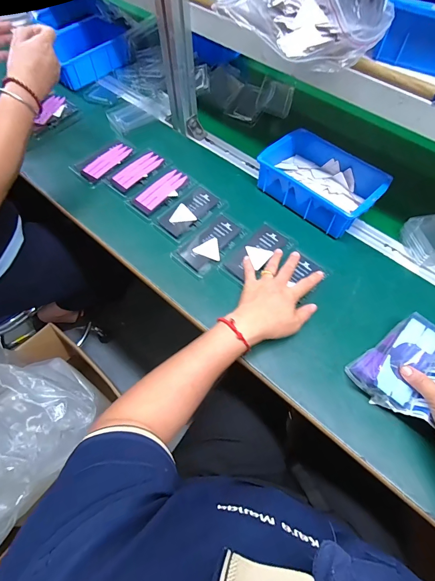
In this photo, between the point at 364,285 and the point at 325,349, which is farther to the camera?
the point at 364,285

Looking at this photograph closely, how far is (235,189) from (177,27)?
0.890ft

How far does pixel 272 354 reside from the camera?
460 millimetres

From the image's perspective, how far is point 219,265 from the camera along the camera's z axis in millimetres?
522

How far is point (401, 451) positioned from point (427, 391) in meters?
0.09

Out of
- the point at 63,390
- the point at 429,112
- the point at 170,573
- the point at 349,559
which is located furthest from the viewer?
the point at 63,390

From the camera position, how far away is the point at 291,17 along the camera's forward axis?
43.0 centimetres

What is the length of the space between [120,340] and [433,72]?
114.8 centimetres

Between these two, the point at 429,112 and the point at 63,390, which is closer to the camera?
the point at 429,112

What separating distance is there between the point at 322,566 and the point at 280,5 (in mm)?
592

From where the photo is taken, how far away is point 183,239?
547 mm

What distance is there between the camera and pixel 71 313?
102.0cm

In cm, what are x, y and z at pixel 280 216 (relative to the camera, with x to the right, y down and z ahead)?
(11.3, -13.1, 56.7)

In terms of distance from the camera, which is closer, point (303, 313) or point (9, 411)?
point (303, 313)

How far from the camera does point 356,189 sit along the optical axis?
0.59 meters

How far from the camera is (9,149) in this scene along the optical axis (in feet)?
1.68

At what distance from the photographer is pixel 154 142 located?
0.68m

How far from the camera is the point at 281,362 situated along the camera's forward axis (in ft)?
1.49

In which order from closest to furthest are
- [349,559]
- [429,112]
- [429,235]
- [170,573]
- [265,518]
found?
[170,573] → [349,559] → [265,518] → [429,112] → [429,235]

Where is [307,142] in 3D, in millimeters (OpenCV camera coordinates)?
(172, -284, 610)

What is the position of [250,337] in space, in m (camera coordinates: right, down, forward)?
(0.042, 0.061, 0.413)

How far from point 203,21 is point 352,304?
523mm

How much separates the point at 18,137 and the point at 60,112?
22.6 cm
